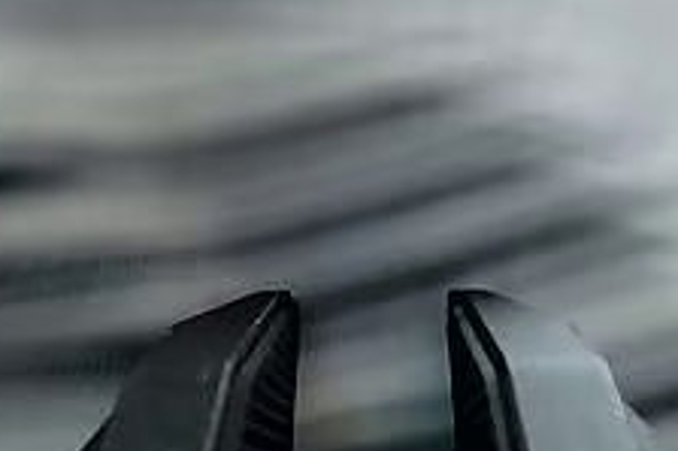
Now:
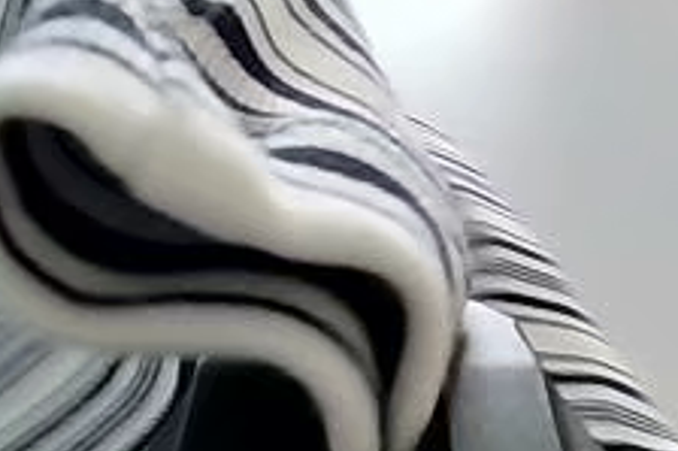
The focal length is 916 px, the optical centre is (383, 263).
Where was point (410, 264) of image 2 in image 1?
moved
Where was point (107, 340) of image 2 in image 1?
moved
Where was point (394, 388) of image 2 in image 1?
moved
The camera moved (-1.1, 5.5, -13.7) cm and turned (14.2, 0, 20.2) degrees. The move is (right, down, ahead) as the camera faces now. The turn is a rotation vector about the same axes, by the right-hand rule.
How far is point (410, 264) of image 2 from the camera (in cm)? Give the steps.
In image 1: it moved, so can't triangulate
Estimated depth ≈ 6.8 cm
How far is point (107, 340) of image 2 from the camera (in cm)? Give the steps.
In image 1: it moved, so can't triangulate
Estimated depth ≈ 6.4 cm
